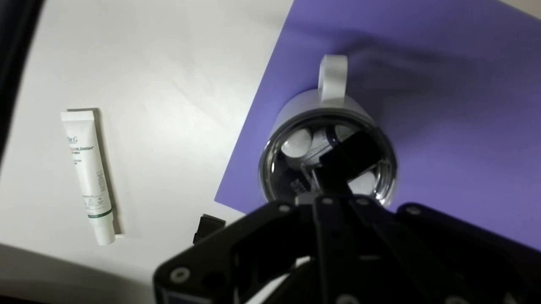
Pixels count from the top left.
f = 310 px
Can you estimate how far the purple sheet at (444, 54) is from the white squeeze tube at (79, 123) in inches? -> about 13.1in
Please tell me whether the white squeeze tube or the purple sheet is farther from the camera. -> the white squeeze tube
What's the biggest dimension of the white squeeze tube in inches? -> about 5.6in
